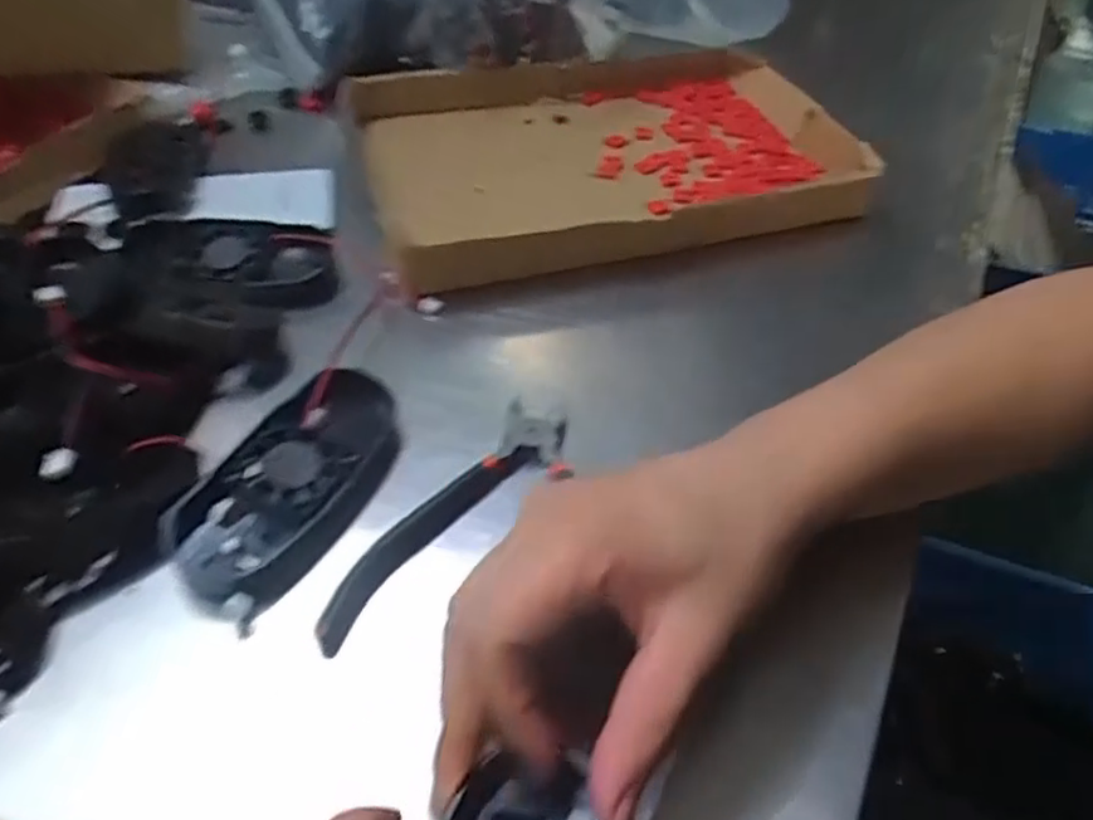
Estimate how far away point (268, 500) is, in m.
0.33
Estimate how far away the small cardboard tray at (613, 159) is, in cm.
55.8
